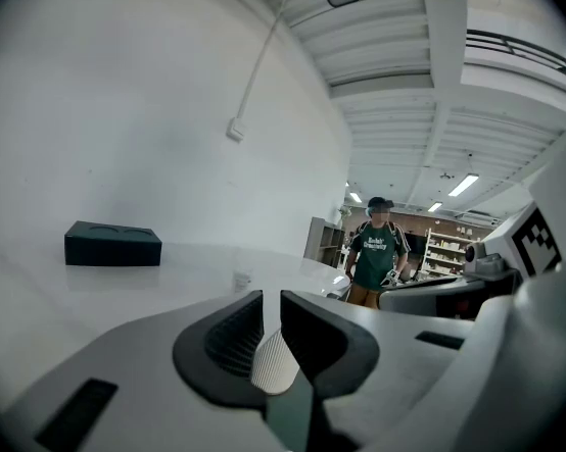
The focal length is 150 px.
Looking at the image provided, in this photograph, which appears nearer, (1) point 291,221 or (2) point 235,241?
(2) point 235,241

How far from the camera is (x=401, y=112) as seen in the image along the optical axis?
4.778 feet

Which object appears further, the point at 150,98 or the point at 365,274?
the point at 365,274

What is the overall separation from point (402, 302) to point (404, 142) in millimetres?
3033

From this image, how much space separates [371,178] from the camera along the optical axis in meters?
3.604

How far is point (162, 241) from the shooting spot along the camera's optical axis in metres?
0.519

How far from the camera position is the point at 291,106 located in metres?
0.935

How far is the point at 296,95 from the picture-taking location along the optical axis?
0.950 m

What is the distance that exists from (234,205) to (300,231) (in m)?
0.725

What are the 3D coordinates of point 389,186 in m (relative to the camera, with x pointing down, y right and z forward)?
(-1.071, 2.981, 3.769)

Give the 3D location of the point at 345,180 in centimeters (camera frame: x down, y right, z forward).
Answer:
(-67.4, 93.8, 215.5)

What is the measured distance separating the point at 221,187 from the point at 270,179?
340 mm

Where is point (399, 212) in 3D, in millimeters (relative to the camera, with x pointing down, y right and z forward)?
(-390, 3844, 4427)

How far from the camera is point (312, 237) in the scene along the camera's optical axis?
1.447 metres

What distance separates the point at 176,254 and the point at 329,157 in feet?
5.378

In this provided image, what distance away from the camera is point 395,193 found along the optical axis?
13.413 feet

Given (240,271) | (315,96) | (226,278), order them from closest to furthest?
1. (240,271)
2. (226,278)
3. (315,96)

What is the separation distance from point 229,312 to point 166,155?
63.2cm

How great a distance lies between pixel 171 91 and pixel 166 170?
12.76 inches

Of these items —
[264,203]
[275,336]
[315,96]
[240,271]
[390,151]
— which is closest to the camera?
[275,336]

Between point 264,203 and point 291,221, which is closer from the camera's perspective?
point 264,203

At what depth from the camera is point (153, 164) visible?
1.410ft

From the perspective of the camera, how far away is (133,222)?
1.365 ft
